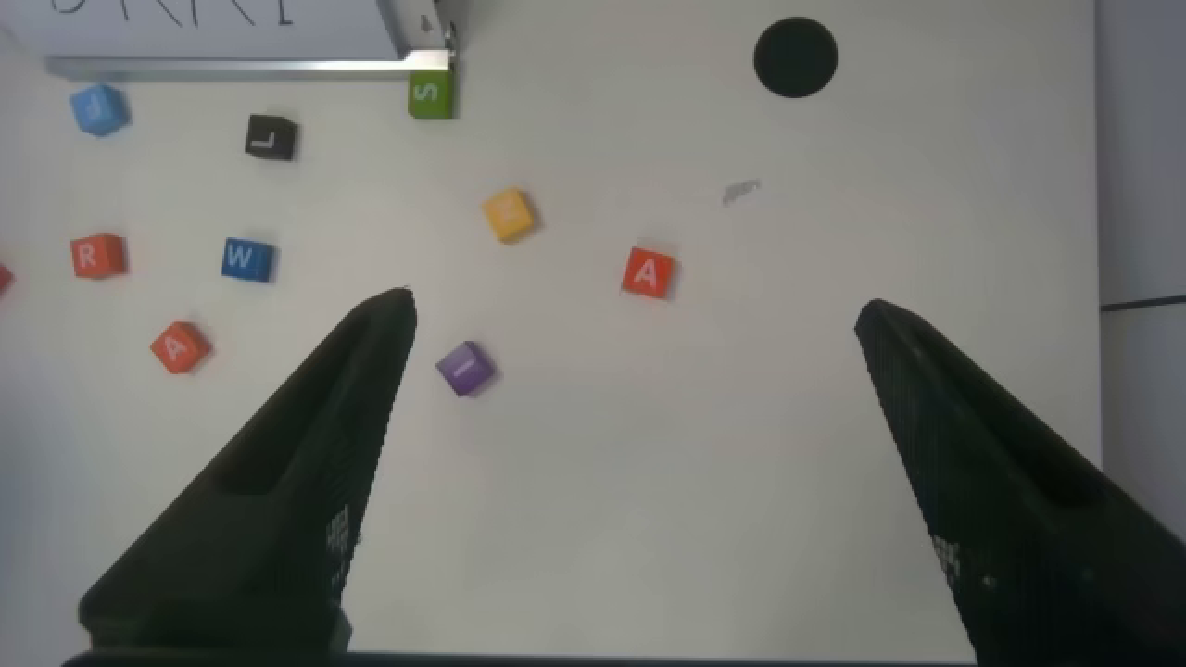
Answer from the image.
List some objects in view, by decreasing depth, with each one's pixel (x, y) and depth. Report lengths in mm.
1. light blue letter cube: [100, 110]; 467 mm
2. red letter cube: [97, 256]; 465 mm
3. red letter cube: [180, 347]; 457 mm
4. dark blue letter cube: [243, 260]; 453 mm
5. black letter cube: [267, 138]; 452 mm
6. green letter cube: [428, 93]; 439 mm
7. purple letter cube: [466, 367]; 433 mm
8. yellow letter cube: [508, 215]; 433 mm
9. red letter cube: [647, 273]; 422 mm

